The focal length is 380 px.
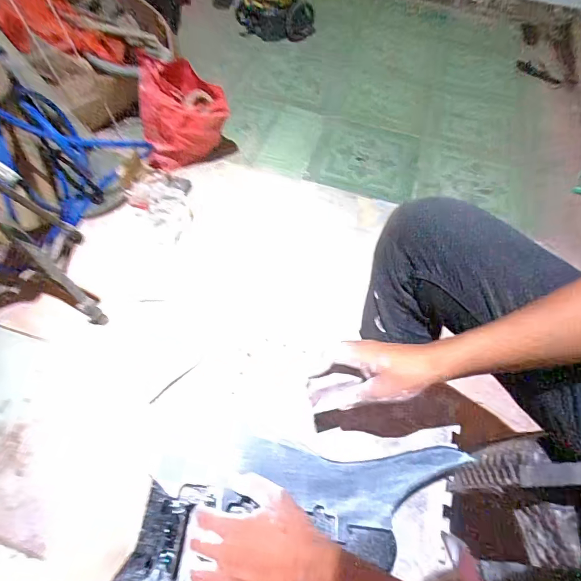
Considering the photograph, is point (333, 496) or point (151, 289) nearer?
point (333, 496)

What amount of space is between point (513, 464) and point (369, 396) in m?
0.24

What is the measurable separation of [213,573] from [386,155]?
4.357 feet

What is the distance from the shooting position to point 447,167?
4.510 feet

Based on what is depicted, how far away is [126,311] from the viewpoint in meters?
1.02

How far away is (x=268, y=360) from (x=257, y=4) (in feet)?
5.74

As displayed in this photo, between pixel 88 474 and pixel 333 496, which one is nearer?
pixel 333 496

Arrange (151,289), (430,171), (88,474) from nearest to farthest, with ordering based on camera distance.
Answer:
(88,474) → (151,289) → (430,171)

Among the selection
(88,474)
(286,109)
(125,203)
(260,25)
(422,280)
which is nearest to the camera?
(422,280)

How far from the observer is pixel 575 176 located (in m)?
1.39

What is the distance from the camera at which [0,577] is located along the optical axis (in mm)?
734

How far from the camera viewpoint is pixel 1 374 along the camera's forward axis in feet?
3.05

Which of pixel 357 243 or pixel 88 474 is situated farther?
pixel 357 243

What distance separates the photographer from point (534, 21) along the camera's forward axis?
1.99 m

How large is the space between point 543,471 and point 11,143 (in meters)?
1.31

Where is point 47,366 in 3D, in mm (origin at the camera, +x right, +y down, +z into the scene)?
(-603, 188, 953)

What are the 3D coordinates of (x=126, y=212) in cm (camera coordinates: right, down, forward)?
(-51.1, -24.3, 119.7)

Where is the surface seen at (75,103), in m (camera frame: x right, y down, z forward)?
(-0.684, -0.593, 1.218)

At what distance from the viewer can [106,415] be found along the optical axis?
925 millimetres

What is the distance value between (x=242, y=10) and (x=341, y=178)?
1000 millimetres

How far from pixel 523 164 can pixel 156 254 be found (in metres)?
1.34

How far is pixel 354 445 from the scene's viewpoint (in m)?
0.50

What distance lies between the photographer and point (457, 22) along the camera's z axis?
70.94 inches
